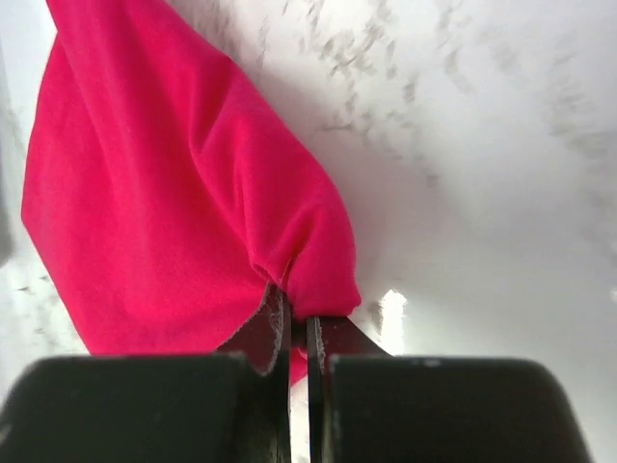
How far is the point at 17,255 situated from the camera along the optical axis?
15.91 inches

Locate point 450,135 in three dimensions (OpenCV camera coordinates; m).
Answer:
(0.051, -0.034, 0.133)

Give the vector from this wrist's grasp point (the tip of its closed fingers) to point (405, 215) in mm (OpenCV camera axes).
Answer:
(41, -27, -1)

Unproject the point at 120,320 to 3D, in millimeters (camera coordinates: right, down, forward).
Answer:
(-116, 55, 233)

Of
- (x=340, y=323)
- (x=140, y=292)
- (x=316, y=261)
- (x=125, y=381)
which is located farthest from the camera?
(x=140, y=292)

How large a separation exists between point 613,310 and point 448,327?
0.170 feet

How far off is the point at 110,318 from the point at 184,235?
9.9cm

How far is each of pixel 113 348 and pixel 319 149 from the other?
188 mm

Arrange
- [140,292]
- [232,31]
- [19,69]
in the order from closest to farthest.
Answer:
[232,31], [140,292], [19,69]

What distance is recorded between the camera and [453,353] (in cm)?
14.6

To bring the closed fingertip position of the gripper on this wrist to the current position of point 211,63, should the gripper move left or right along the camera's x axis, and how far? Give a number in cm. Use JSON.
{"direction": "left", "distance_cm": 4.0}

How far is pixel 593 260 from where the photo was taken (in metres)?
0.116

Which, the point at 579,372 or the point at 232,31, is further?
the point at 232,31

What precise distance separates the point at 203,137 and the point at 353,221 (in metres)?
0.075

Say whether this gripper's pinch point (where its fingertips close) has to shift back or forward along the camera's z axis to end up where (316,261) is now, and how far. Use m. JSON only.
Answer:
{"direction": "back", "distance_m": 0.031}

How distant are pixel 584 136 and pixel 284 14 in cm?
12.4

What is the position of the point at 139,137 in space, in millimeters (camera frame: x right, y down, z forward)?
(-84, -48, 188)

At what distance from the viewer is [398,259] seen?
0.153 metres

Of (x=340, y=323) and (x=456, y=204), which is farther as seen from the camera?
(x=456, y=204)

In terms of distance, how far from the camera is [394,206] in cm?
15.0

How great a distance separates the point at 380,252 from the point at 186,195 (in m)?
0.098

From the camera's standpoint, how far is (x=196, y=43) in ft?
0.557

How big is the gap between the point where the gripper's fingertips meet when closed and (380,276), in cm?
3.4

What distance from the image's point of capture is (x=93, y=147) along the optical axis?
0.755 feet

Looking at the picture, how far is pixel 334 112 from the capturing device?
0.157m

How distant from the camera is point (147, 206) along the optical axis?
192mm

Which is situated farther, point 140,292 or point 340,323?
point 140,292
